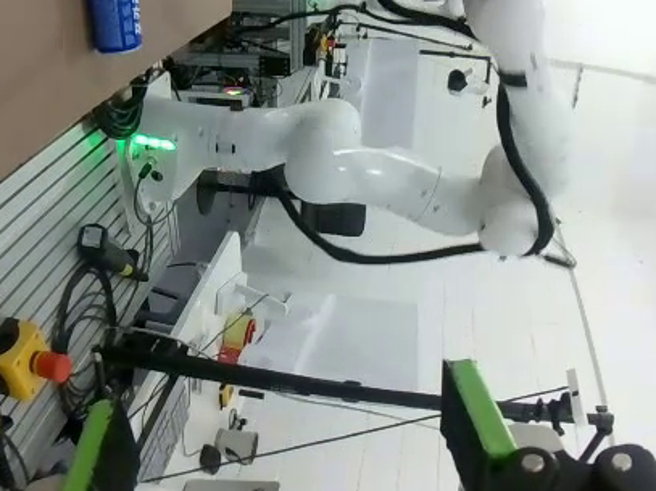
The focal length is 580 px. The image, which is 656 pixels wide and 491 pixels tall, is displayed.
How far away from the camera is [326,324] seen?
1.45 meters

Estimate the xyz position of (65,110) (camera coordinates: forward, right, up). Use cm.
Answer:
(54.9, -27.0, 13.9)

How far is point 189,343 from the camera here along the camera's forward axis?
1153 mm

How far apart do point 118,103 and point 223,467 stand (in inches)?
42.87

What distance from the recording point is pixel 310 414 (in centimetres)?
290.1

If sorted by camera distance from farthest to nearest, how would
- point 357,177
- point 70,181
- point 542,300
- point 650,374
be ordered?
1. point 542,300
2. point 650,374
3. point 357,177
4. point 70,181

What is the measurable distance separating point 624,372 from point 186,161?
3.36 metres

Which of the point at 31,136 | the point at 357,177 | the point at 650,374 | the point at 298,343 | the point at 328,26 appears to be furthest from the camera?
the point at 650,374

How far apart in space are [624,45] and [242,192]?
325.5 cm

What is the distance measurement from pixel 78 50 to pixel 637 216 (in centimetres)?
528.8

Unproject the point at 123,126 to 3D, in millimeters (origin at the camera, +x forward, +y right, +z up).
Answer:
(901, -333, 195)

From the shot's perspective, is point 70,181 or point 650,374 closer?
point 70,181

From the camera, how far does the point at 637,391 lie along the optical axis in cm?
324.0

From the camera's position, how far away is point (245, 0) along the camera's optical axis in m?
2.73

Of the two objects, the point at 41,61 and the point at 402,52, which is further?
the point at 402,52

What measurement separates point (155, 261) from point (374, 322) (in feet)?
1.92

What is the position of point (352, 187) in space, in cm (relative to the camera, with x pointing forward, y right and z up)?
(92.2, 3.9, 9.1)

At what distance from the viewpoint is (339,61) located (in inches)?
118.81

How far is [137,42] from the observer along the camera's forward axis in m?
0.59

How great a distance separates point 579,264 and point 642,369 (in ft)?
3.67

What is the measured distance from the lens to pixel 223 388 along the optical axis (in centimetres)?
141.7

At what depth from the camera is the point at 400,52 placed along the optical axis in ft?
9.45
